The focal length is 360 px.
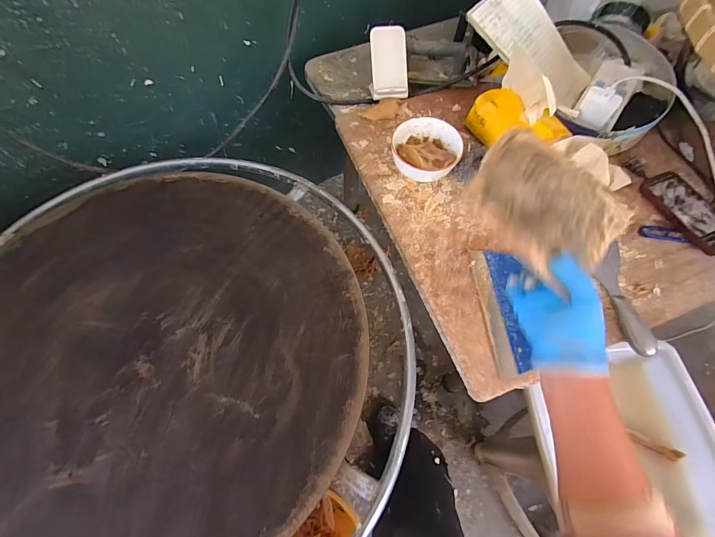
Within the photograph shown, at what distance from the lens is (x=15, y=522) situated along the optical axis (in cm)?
39.9

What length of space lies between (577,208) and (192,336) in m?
0.493

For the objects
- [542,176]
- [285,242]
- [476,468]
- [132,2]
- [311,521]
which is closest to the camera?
[542,176]

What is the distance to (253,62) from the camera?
32.52 inches

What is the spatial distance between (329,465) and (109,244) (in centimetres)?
44.5

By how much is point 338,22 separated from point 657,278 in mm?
840

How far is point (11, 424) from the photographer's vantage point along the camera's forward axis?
43.7 cm

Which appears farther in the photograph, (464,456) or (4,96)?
(464,456)

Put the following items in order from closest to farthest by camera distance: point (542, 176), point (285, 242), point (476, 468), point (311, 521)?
point (542, 176)
point (285, 242)
point (311, 521)
point (476, 468)

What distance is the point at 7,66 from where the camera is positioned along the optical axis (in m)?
0.606

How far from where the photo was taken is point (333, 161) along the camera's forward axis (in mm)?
1225

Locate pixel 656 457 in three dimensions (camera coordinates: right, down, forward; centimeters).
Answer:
(54.1, 34.2, 65.6)

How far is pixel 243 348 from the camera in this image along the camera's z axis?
1.586 feet

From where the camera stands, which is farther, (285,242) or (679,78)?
(679,78)

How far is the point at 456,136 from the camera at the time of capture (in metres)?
0.612

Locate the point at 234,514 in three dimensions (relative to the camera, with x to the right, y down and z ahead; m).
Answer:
(-0.136, 0.272, 0.401)

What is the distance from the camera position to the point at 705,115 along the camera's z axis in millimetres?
624

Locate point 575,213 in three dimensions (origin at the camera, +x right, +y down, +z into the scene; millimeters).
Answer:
(229, -58, 381)

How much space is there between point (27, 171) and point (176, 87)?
35.9 centimetres

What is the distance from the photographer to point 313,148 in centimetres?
114.8

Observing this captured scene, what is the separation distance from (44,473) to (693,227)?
97.6 centimetres

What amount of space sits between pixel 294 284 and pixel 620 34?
0.794 metres
